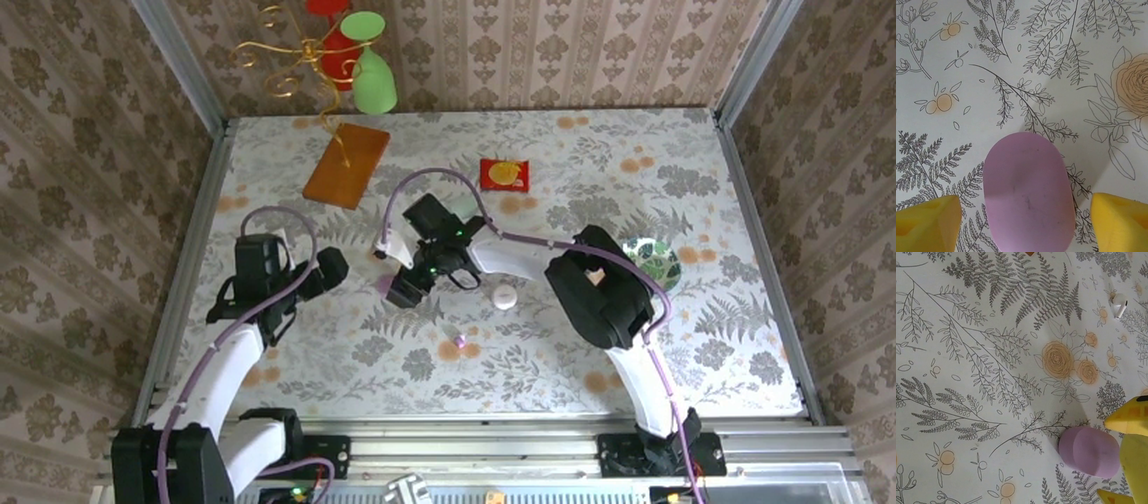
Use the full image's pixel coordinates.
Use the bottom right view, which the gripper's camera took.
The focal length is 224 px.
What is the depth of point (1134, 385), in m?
0.273
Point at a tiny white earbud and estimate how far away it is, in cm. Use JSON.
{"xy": [1119, 306], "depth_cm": 28.1}
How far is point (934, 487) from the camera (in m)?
0.161
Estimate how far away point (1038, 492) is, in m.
0.194
